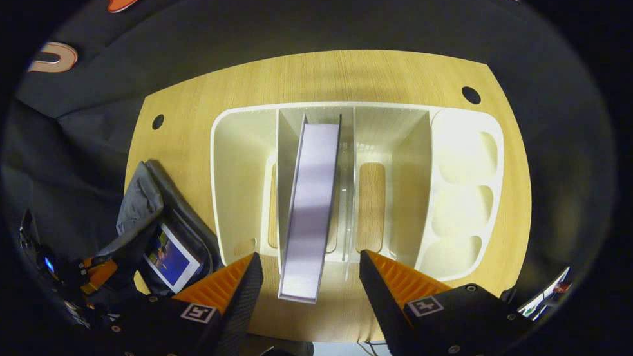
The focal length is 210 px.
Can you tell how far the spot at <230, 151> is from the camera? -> It's about 251 mm away.
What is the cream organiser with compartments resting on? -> The wooden tabletop
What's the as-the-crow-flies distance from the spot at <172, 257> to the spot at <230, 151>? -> ~331 mm
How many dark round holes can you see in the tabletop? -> Two
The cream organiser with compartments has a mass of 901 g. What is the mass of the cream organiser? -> 901 g
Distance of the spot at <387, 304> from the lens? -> 85 mm, roughly.
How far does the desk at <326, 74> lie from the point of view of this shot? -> I'd estimate 382 mm.
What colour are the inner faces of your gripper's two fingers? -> They are orange.
